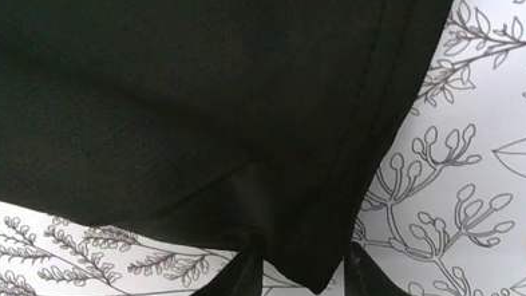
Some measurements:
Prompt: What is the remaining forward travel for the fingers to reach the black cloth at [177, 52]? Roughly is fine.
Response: approx. 0.02 metres

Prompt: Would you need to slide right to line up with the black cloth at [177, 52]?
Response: no

